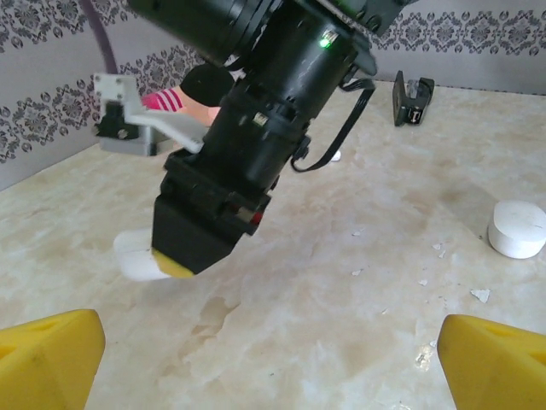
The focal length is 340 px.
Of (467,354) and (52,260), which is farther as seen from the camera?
(52,260)

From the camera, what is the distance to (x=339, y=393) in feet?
0.720

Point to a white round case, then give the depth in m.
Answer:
(516, 229), 0.281 m

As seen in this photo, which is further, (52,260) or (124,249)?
(52,260)

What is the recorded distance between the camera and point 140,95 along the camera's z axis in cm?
63.7

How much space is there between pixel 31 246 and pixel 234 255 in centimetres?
24.3

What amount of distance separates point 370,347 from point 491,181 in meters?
0.259

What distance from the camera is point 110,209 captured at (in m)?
0.421

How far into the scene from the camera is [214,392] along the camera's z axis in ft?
0.752

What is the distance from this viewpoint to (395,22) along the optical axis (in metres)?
0.681

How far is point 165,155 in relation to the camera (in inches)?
20.41

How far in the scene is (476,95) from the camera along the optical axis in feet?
1.862

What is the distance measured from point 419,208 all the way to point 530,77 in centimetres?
46.5

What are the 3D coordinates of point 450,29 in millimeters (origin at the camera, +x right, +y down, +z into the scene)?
(349, -339, 631)

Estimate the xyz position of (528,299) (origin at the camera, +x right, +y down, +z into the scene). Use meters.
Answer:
(0.201, 0.070, 0.256)

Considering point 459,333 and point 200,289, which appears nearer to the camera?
point 459,333

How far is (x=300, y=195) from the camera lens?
39.8 cm

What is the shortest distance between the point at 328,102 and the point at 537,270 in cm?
43.0
